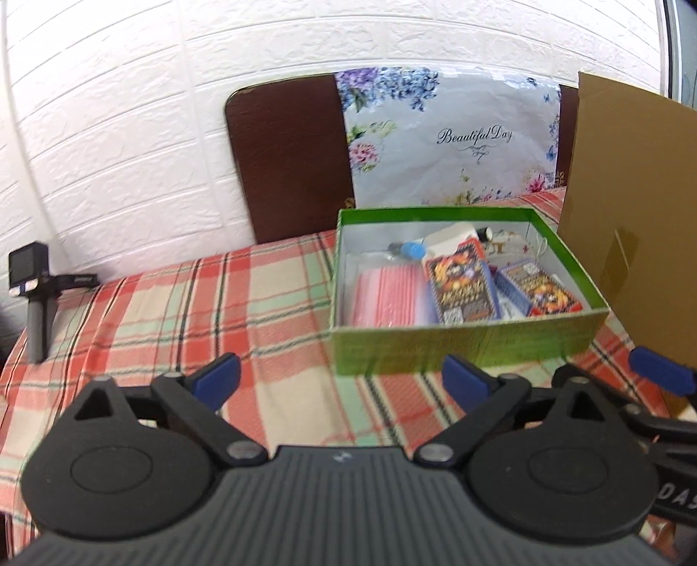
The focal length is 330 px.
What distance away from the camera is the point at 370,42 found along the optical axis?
1.274ft

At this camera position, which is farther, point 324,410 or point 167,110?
point 167,110

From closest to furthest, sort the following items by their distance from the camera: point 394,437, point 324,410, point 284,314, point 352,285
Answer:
point 394,437
point 324,410
point 352,285
point 284,314

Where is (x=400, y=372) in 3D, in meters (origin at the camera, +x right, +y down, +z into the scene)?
(0.056, 0.084, 0.289)

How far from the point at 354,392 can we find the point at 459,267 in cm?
14.9

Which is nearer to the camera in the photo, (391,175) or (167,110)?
(167,110)

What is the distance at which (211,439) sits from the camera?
0.060m

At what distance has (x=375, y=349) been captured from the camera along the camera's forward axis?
26.8 cm

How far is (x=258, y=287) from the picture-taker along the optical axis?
0.419 metres

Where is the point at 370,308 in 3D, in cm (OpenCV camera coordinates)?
(3.0, 2.6, 30.4)

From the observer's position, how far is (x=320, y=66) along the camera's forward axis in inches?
15.62

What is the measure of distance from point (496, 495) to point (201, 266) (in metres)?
0.502

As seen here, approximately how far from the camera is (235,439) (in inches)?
2.47

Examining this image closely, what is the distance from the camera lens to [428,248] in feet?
1.031

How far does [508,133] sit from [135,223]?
676 mm

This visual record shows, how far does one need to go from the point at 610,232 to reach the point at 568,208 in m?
0.108

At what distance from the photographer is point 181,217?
18.64 inches

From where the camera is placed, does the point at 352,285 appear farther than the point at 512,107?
No

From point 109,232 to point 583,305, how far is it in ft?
2.230

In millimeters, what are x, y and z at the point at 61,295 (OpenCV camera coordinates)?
(-518, 26, 440)

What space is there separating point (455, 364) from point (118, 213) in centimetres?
53.3

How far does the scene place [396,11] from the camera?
14.30 inches

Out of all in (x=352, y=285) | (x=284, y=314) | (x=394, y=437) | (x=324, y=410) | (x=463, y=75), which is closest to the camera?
(x=394, y=437)
